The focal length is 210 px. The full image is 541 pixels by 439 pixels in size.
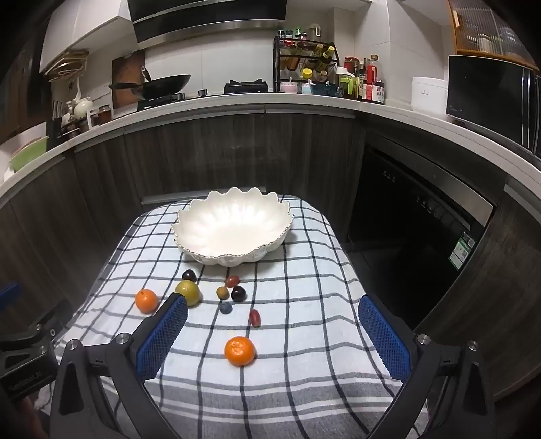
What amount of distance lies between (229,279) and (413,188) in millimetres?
543

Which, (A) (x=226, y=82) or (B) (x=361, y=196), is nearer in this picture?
(B) (x=361, y=196)

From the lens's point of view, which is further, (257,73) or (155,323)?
(257,73)

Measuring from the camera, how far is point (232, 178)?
826mm

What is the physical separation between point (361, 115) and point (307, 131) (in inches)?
9.58

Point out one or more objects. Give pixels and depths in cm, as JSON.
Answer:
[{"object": "dishwasher", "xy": [422, 236], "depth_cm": 47.6}, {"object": "red date", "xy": [254, 318], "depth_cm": 32.0}, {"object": "white counter", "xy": [236, 101], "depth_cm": 62.1}, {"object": "wok", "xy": [162, 84], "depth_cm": 68.4}, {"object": "green-yellow round fruit", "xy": [188, 292], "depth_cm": 33.4}, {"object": "checked cloth", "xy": [298, 304], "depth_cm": 35.5}]

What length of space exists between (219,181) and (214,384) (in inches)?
29.44

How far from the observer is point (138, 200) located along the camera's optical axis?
0.82 m

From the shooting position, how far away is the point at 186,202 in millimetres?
668

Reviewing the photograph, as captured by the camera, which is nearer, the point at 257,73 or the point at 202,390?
the point at 202,390

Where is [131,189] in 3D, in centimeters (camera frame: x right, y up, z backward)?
(-65.4, 19.5, -78.1)

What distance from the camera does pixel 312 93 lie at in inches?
30.34

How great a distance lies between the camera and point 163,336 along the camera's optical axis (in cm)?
7.4

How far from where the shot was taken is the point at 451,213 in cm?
35.6

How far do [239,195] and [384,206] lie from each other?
49.7 centimetres

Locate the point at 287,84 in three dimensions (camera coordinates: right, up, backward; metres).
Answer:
(0.065, 0.710, -0.817)

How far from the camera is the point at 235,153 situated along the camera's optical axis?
76.0cm

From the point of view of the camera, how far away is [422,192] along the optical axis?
454 millimetres
